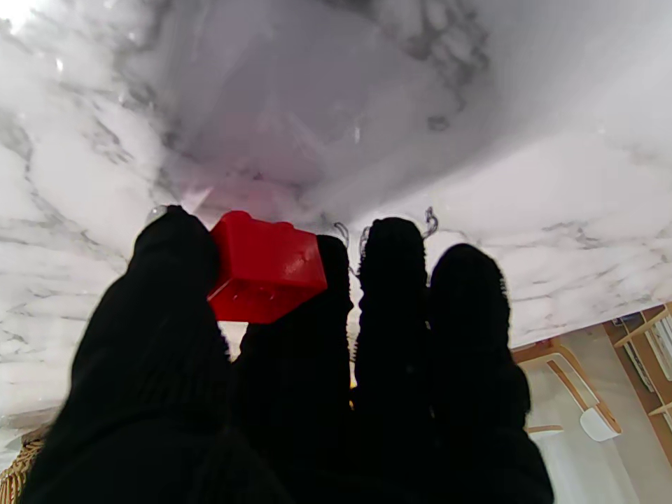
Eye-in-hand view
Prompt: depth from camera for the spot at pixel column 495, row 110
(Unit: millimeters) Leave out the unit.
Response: 113

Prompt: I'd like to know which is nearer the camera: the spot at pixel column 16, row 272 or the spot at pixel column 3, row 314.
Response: spot at pixel column 16, row 272

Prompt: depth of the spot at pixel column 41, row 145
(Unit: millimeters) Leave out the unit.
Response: 88

